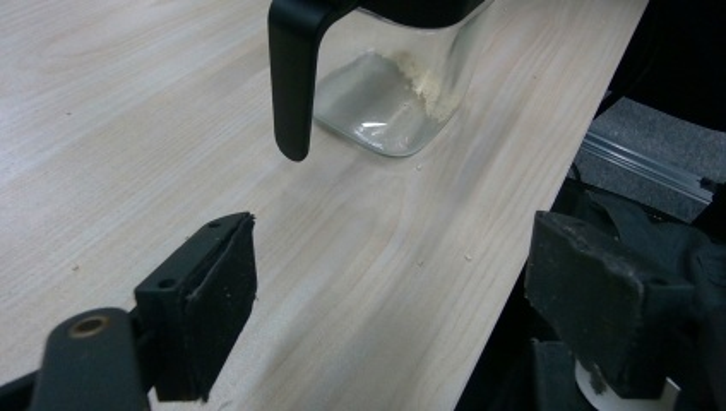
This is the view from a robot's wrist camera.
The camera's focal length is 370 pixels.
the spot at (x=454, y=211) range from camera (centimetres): 16
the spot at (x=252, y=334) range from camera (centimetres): 13
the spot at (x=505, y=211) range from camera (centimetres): 16
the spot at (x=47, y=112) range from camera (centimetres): 18
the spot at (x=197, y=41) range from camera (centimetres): 22
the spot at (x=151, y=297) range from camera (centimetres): 6
